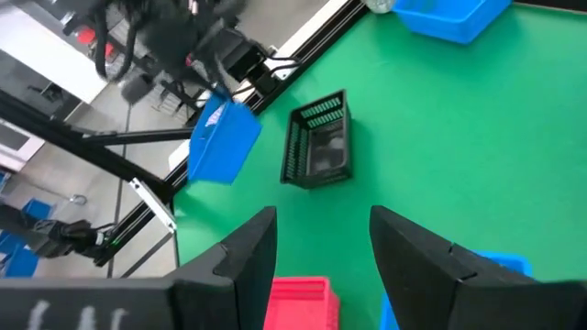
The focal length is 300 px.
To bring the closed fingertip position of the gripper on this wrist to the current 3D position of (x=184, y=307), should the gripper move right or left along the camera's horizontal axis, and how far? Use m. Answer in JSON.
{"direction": "left", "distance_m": 0.024}

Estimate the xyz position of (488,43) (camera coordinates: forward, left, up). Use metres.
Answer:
(0.434, -0.284, 0.182)

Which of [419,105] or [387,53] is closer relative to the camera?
[419,105]

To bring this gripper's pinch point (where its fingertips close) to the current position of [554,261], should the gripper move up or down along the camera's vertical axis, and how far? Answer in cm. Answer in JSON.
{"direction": "down", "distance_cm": 6.7}

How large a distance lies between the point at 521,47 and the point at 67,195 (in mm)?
4882

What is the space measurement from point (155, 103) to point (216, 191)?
2378mm

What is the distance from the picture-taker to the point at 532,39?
0.395 m

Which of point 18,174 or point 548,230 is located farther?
point 18,174

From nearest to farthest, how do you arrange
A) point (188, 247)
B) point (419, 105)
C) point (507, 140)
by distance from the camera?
point (507, 140), point (419, 105), point (188, 247)

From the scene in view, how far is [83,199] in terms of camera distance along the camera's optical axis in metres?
3.583

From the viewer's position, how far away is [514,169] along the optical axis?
328 mm

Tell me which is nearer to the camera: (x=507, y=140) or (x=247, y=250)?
(x=247, y=250)

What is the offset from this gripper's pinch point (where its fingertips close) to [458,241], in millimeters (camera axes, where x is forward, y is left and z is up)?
(214, -167, -62)

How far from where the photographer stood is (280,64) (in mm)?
716

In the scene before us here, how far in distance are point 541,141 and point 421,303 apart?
357 millimetres

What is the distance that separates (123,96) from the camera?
0.350 meters

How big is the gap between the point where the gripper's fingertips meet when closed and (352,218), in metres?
0.317

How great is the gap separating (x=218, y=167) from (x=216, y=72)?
0.395 ft

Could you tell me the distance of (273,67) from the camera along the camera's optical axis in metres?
0.713

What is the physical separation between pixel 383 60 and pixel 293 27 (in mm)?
2519

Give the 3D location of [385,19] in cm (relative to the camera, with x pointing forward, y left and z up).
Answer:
(61.0, -18.7, 30.5)

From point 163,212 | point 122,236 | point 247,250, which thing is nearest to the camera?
point 247,250

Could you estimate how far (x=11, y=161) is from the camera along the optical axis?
4.010 m

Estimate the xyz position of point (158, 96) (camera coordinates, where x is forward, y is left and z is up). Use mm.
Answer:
(2639, 1219, 630)

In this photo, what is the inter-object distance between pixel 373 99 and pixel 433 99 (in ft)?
0.333

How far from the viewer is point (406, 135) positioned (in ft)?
1.424

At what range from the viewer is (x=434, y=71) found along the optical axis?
1.527ft
